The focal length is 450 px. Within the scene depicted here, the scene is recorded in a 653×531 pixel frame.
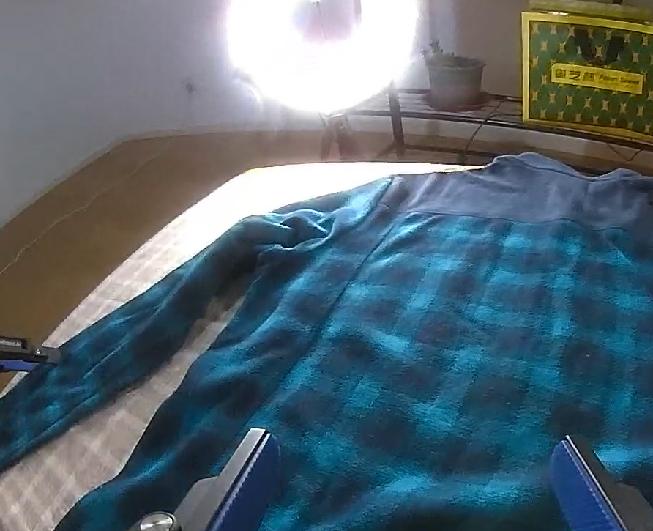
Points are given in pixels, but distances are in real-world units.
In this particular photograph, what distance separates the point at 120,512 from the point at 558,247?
1.374 feet

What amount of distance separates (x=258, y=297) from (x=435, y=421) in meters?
0.21

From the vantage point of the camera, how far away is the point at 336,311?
374 mm

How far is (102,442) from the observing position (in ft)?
1.09

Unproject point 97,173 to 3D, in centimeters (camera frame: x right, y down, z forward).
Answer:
(-126.7, -51.8, 221.4)

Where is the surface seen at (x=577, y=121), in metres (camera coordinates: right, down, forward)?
(0.546, -0.343, 0.865)

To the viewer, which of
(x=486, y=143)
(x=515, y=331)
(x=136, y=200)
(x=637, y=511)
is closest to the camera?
(x=637, y=511)

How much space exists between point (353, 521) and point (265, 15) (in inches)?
31.00

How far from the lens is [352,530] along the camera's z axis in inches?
8.36

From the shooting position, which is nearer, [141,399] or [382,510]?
[382,510]

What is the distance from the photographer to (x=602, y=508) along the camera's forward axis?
0.228 ft

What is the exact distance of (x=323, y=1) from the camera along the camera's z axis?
72.5cm

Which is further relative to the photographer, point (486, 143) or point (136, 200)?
point (136, 200)

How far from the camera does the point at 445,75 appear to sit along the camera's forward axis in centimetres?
106.7

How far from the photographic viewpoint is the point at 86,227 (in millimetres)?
1686

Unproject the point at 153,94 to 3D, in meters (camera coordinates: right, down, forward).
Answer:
(-1.120, -1.079, 2.553)

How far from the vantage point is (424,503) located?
0.699 feet

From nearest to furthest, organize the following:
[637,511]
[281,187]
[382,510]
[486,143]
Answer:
[637,511], [382,510], [281,187], [486,143]

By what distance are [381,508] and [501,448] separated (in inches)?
3.18

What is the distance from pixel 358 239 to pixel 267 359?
0.17m

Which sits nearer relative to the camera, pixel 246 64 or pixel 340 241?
pixel 340 241

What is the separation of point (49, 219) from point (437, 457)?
7.278 ft

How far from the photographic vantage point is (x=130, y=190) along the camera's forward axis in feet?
6.12
